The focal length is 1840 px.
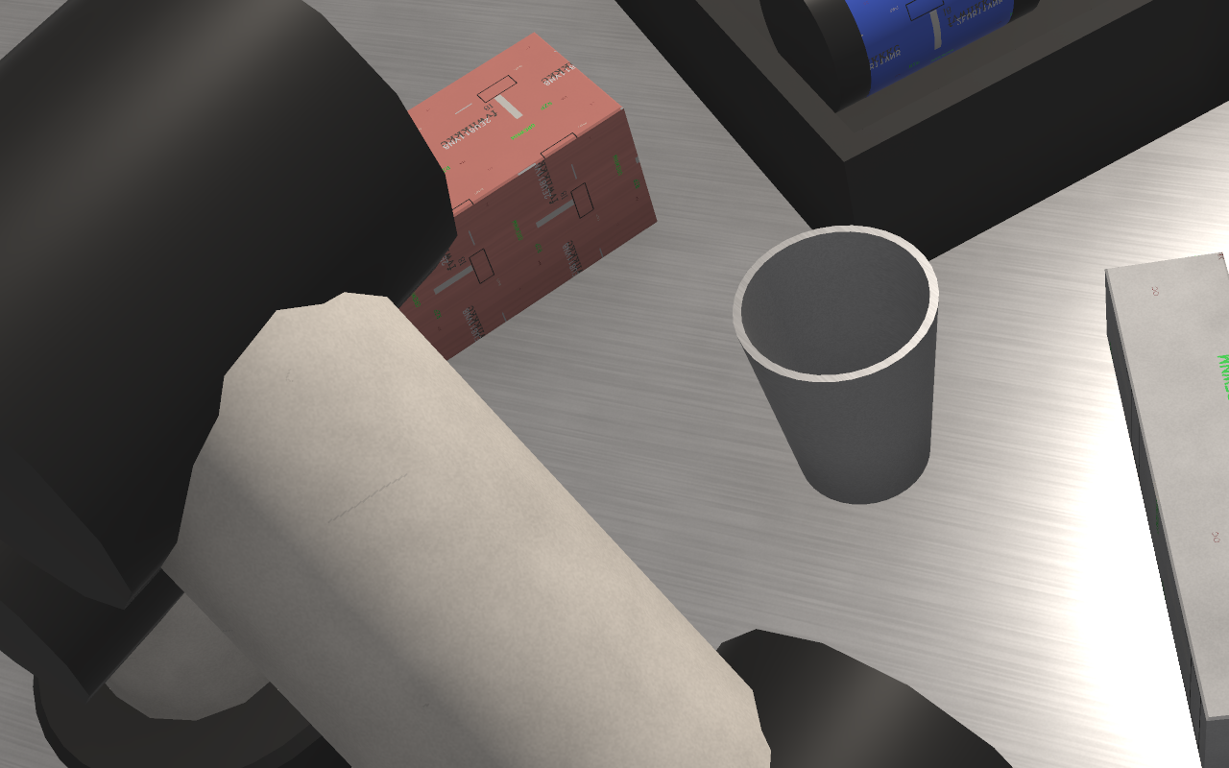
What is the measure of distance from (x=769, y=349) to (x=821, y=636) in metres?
0.103

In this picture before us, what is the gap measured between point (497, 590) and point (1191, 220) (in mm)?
430

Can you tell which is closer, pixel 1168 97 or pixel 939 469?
pixel 939 469

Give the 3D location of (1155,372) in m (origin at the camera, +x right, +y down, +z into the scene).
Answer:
(0.187, -0.004, 0.638)

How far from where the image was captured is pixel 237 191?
386 mm

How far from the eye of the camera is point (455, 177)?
2.420 ft

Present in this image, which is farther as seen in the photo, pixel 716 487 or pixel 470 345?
pixel 470 345

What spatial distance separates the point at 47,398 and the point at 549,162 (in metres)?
0.394

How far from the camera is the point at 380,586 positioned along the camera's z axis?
0.393 m

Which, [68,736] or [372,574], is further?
[68,736]

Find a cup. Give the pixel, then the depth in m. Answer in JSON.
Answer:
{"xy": [839, 328], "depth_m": 0.680}

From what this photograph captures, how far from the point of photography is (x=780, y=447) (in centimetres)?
70.3

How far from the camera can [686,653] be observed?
42.0cm

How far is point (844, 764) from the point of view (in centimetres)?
41.4

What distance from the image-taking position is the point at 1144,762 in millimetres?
592

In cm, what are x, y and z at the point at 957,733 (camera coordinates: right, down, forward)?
(7.8, 8.0, 41.9)

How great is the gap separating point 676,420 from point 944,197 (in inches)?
5.39

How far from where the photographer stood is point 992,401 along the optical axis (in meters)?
0.695
